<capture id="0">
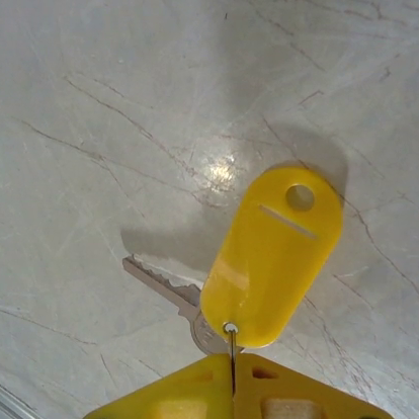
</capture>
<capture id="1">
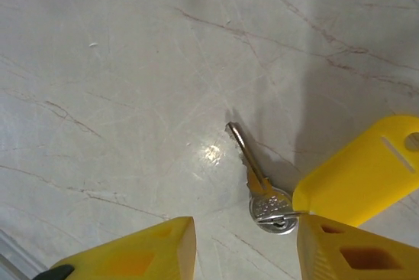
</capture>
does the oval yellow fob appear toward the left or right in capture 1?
Right

